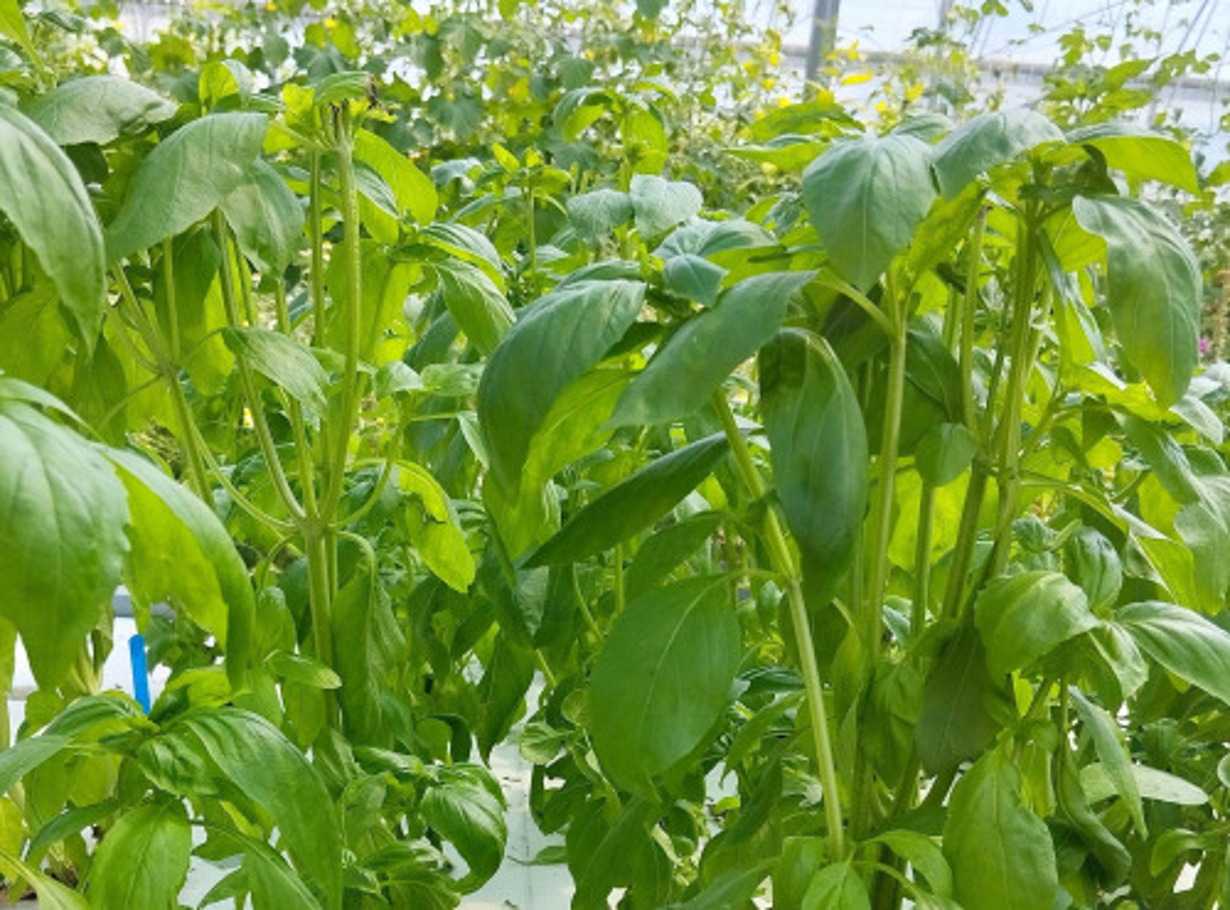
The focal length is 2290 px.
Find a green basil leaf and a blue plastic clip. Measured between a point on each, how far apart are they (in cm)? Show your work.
Green basil leaf: pixel (662, 677), depth ~ 79.7 cm
Blue plastic clip: pixel (138, 672), depth ~ 119.5 cm
Offset across the image ~ 26.8 cm
Depth offset = 119.5 - 79.7 = 39.8 cm
Total distance = sqrt(offset across the image**2 + depth offset**2) = sqrt(26.8**2 + 39.8**2) = 48.0 cm
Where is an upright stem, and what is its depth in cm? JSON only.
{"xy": [798, 623], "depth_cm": 82.1}
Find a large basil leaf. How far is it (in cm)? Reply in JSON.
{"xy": [815, 451], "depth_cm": 75.5}
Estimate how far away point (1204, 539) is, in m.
0.845
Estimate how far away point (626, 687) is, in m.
0.798
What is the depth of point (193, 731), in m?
0.785
